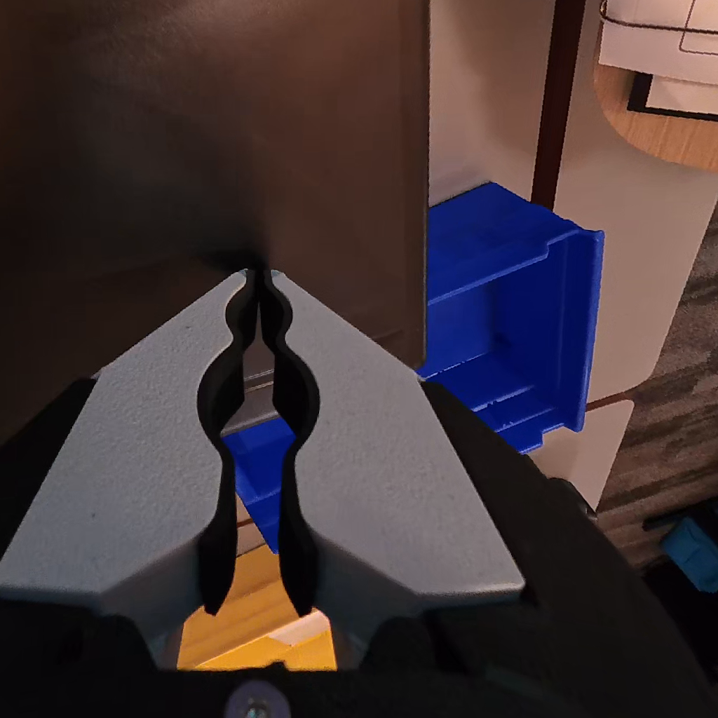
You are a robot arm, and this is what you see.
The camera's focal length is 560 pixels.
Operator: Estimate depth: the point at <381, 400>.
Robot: 0.094 m from the camera.
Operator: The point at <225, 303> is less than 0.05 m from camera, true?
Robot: No.
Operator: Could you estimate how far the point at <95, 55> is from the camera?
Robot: It's roughly 0.100 m from the lens.
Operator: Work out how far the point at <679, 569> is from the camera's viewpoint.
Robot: Somewhere near 3.563 m.
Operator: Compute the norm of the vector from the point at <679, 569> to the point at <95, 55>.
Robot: It's about 4.046 m.
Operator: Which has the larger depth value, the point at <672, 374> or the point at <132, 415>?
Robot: That's the point at <672, 374>.
